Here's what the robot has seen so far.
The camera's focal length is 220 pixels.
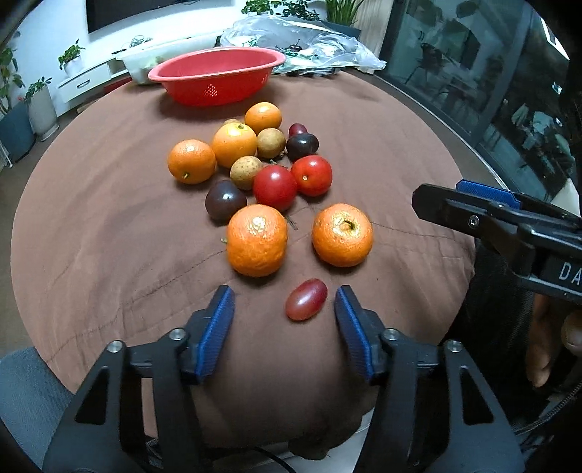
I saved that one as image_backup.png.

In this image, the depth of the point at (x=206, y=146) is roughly 6.1 inches.
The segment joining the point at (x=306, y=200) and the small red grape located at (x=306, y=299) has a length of 3.2 inches.
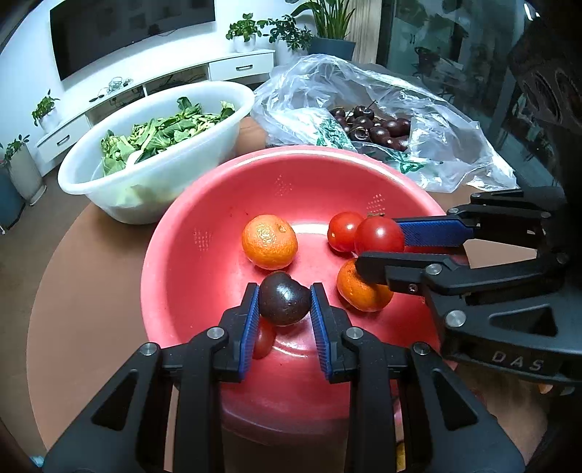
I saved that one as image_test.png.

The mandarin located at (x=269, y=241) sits 5.7 inches from the camera.
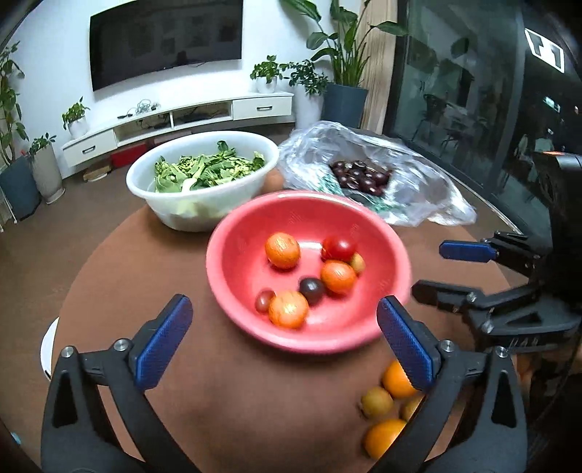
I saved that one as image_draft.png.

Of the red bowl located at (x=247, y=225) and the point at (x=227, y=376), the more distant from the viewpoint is the red bowl located at (x=247, y=225).
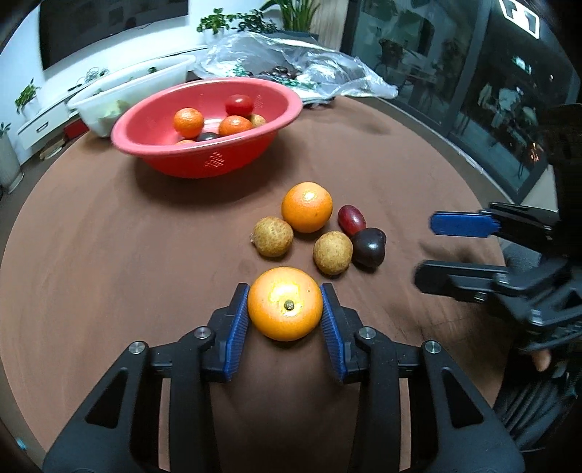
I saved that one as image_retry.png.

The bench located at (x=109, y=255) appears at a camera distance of 5.5 inches.
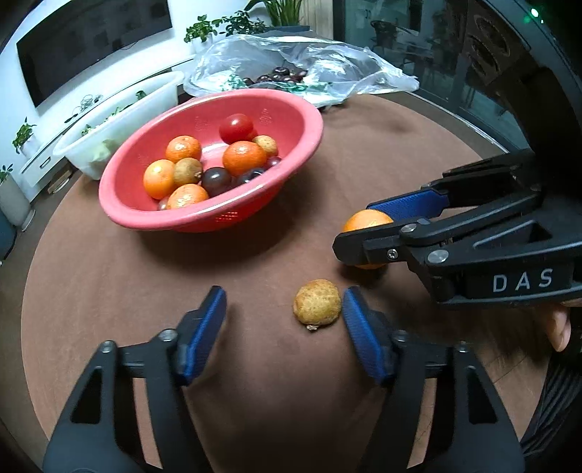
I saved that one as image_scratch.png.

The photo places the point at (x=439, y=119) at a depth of 48.7 inches.
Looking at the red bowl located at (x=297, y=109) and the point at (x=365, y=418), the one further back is the red bowl located at (x=297, y=109).
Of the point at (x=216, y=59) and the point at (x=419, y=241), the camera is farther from the point at (x=216, y=59).
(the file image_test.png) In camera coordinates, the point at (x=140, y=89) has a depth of 47.9 inches.
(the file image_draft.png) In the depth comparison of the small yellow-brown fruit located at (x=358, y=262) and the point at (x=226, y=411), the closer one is the point at (x=226, y=411).
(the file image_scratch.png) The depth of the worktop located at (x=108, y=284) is 5.7 inches.
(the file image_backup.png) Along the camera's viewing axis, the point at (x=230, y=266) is 5.3 inches out.
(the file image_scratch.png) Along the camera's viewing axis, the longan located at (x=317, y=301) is 4.4 inches out.
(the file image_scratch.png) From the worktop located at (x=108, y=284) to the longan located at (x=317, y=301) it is 6.7 inches.
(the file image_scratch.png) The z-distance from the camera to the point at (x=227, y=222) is 5.9 inches.
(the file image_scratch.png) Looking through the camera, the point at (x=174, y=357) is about 2.5 inches away.
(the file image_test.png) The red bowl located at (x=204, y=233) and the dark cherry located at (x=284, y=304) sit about 3.0 inches from each other.
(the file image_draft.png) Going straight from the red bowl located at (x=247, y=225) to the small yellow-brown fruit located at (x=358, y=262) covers 5.1 inches.
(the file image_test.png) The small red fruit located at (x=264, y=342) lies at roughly 4.9 inches from the camera.
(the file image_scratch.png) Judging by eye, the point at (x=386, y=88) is 8.3 inches from the camera.
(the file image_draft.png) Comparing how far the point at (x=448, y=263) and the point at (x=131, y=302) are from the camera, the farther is the point at (x=448, y=263).
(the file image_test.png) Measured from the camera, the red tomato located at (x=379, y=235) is 4.7 inches away.
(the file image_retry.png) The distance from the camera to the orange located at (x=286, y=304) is 3.7 inches.
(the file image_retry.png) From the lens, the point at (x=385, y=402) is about 1.8 inches away.
